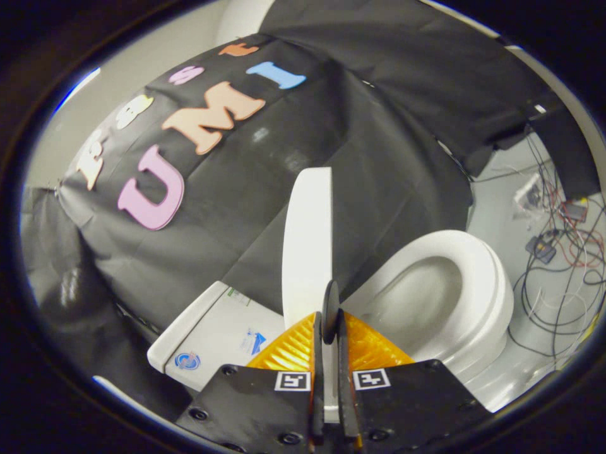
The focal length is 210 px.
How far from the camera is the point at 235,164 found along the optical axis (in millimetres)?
638

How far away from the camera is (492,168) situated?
2.069ft

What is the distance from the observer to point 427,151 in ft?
2.433

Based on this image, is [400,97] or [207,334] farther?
[400,97]

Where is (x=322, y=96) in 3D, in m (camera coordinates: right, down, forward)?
(0.060, -0.619, 0.691)

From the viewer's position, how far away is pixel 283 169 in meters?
0.663

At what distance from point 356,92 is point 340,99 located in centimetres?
11.8

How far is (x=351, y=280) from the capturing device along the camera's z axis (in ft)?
2.163

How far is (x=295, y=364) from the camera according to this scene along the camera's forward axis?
80mm

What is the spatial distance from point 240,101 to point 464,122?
3.173ft

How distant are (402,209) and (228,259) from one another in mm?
647

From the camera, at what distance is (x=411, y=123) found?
743 mm

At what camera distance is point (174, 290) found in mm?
590

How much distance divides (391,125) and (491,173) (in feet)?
1.793

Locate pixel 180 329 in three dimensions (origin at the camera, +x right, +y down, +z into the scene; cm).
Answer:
(-20.0, 17.9, 24.5)

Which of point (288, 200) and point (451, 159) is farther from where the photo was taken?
point (451, 159)
